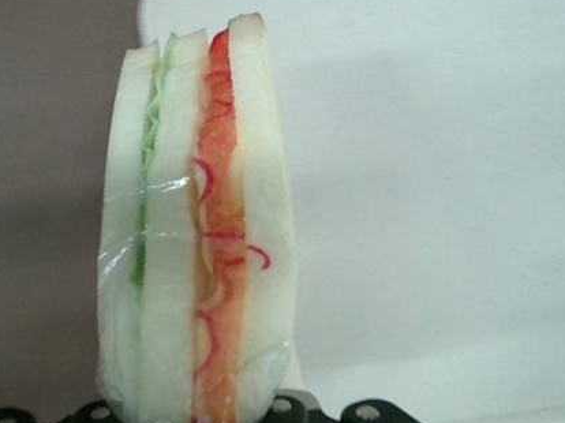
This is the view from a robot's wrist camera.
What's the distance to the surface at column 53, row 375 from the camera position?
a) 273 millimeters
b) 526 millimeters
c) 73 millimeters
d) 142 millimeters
a)
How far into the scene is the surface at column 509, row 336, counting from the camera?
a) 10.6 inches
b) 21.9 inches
a)
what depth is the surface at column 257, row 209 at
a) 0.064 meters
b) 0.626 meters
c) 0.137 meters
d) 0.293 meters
c)
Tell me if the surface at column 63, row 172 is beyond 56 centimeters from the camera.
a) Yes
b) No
b)
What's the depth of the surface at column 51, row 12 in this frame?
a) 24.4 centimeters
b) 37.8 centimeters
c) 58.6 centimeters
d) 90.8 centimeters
a)
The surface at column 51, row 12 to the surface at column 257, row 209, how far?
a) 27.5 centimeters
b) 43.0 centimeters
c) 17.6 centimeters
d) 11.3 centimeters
c)
